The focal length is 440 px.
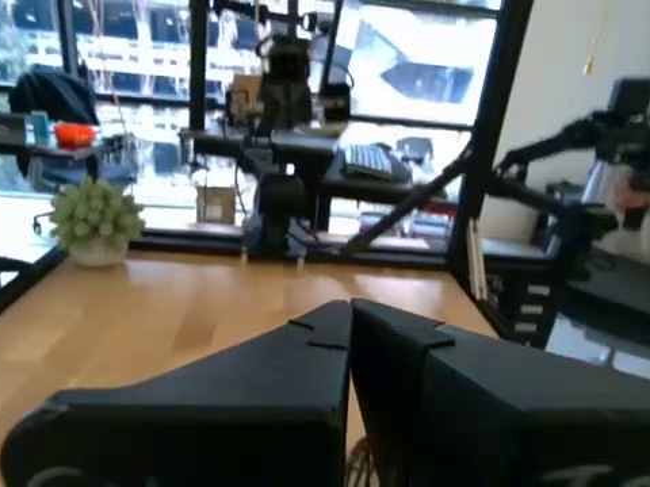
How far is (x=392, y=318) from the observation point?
0.088 m

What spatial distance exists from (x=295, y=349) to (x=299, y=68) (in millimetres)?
629

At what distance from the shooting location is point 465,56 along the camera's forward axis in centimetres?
269.1

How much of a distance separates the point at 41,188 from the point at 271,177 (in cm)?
190.5

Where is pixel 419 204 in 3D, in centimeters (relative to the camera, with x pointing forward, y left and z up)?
(81.1, -17.1, 7.0)

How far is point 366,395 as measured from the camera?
0.295ft

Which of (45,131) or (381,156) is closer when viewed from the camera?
(381,156)

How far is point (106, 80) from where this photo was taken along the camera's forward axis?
2.613 metres

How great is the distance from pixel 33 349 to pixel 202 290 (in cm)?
24.8

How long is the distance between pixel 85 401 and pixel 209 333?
0.575 meters

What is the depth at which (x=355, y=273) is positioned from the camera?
819mm

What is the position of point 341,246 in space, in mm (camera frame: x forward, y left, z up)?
(867, -32, -7)

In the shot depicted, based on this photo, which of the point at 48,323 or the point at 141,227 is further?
the point at 141,227

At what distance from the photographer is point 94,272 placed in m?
0.721

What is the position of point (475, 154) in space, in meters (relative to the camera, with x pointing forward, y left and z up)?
(0.796, -0.269, 0.159)

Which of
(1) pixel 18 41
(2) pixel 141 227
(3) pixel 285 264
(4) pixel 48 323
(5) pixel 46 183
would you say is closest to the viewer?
(4) pixel 48 323

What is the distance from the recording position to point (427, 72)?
269.0cm

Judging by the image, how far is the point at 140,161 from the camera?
276.9cm

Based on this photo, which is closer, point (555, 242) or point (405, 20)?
point (555, 242)

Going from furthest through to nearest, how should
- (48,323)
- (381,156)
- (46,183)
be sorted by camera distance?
(46,183) > (381,156) > (48,323)

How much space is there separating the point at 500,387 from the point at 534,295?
960 millimetres

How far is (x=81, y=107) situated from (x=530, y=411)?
250.6cm

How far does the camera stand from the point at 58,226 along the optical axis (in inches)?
25.68
